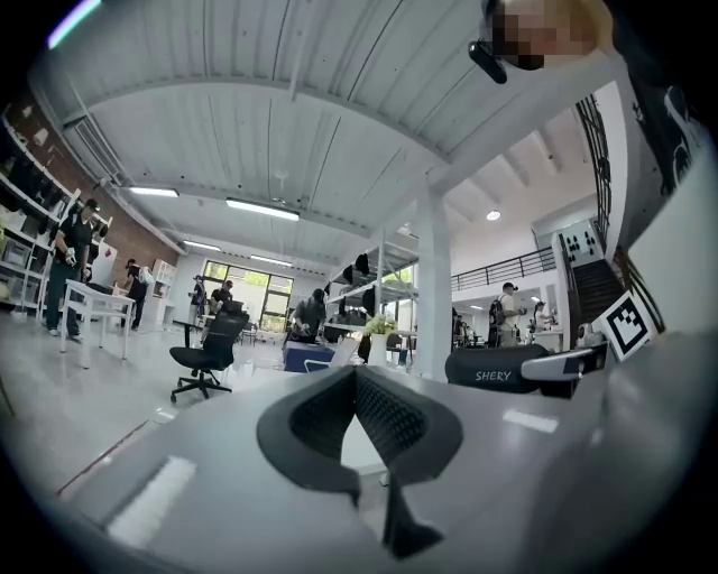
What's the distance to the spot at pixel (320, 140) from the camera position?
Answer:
1617 millimetres
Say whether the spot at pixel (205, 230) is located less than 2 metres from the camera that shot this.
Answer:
No
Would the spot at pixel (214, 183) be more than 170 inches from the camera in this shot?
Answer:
No
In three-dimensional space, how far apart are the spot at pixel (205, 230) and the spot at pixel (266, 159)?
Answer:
3485 millimetres
